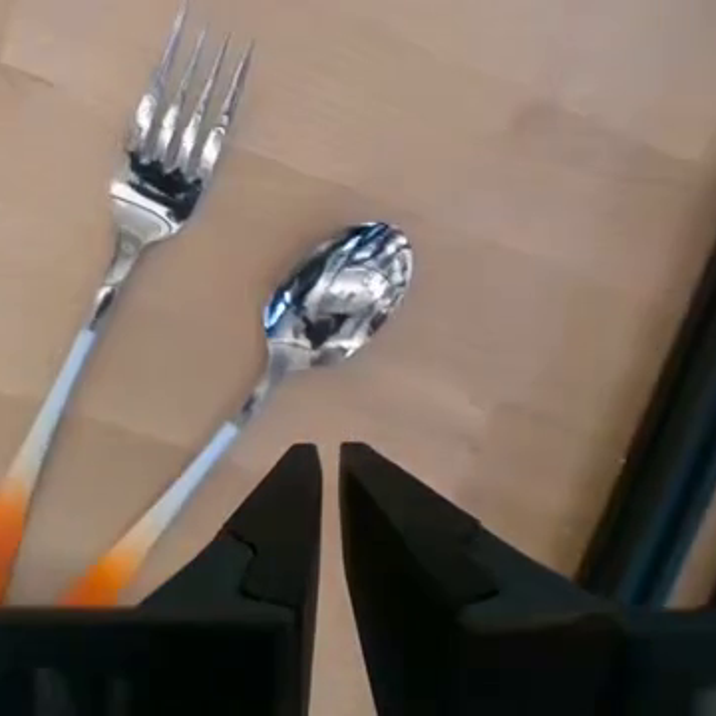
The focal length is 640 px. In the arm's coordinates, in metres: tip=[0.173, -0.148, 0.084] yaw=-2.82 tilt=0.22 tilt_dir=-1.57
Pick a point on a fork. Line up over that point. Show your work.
Fork: pixel (96, 317)
Spot straight below the gripper: (282, 370)
Offset right in the picture ≈ -0.059 m
Offset up in the picture ≈ 0.017 m
Picture right, in the arm's axes = (cos(yaw), sin(yaw)) = (cos(-2.82), sin(-2.82)) = (-0.949, -0.316)
Picture up, in the arm's axes = (-sin(yaw), cos(yaw)) = (0.316, -0.949)
Move = offset right * picture right + offset up * picture up = -0.059 * (-0.949, -0.316) + 0.017 * (0.316, -0.949) = (0.061, 0.003) m
Goal = tip + move = (0.173, -0.148) + (0.061, 0.003) = (0.234, -0.145) m
Length of the move = sqrt(0.061^2 + 0.003^2) = 0.061 m
Lined up before the move (within 0.02 m)? 0.061 >= 0.02, so no
